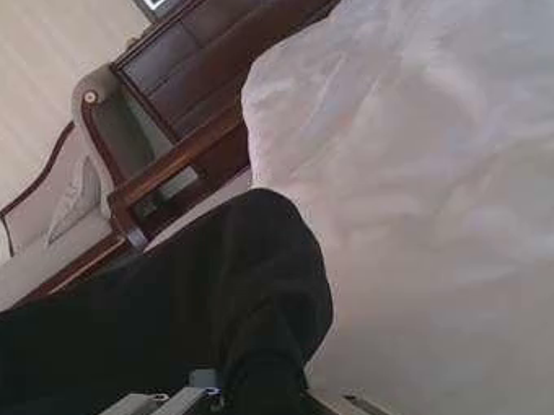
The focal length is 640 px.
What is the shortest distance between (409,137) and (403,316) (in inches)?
10.46

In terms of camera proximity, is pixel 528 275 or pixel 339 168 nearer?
pixel 528 275

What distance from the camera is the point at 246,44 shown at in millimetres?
2959

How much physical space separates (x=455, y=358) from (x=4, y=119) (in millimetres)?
3539

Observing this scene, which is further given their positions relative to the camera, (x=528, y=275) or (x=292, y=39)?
(x=292, y=39)

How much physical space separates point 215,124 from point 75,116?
4.523 ft

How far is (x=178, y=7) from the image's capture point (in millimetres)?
2909

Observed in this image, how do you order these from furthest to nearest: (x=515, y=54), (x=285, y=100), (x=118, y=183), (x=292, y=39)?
(x=118, y=183) > (x=292, y=39) > (x=285, y=100) > (x=515, y=54)

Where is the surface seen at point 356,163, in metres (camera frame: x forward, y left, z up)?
(0.572, -0.068, 0.038)

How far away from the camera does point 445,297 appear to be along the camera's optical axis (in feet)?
1.081

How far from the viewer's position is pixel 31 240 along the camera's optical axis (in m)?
3.437

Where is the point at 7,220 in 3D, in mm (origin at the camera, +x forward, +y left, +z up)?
(3471, 1521, -73)

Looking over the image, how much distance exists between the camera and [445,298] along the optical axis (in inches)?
12.91

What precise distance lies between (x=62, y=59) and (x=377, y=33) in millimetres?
2704

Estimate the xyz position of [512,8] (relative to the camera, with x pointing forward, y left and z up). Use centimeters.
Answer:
(67.2, -23.3, 19.8)

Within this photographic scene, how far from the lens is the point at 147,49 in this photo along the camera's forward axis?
293.3 centimetres

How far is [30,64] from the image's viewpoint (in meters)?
3.333

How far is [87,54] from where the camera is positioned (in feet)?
10.979

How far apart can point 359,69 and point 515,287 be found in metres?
0.611

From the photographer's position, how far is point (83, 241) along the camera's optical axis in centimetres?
291.5

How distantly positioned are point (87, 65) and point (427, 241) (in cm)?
326.2

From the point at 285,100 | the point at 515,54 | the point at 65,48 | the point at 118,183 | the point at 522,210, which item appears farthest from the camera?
the point at 65,48
